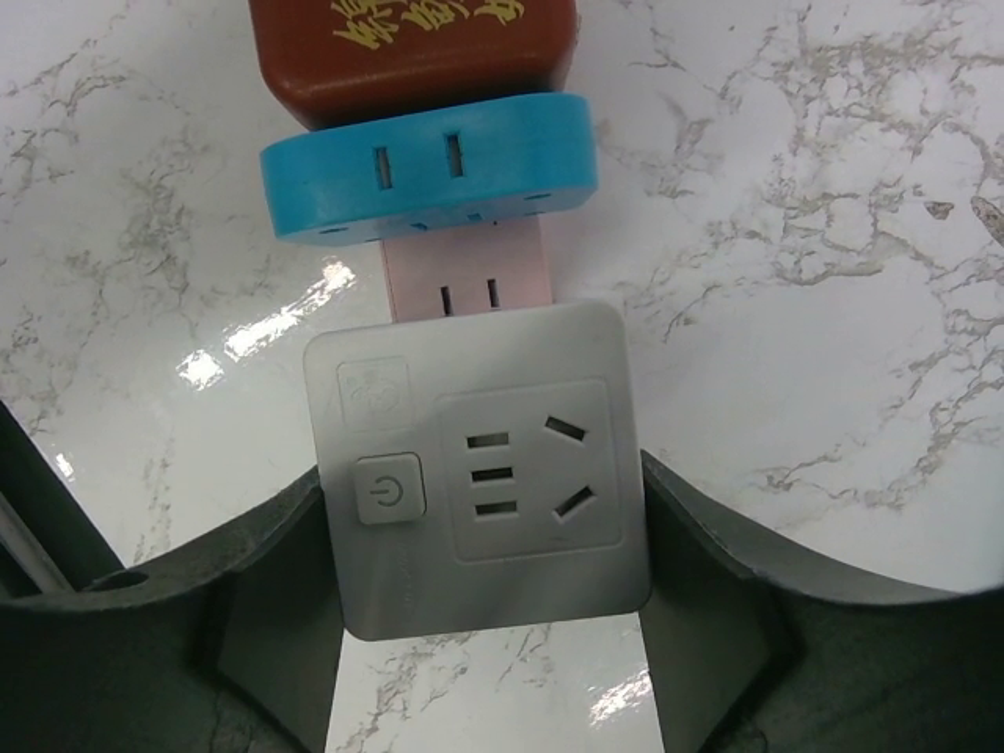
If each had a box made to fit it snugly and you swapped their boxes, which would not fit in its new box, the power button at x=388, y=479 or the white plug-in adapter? the white plug-in adapter
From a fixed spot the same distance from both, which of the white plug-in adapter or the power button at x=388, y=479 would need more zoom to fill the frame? the power button
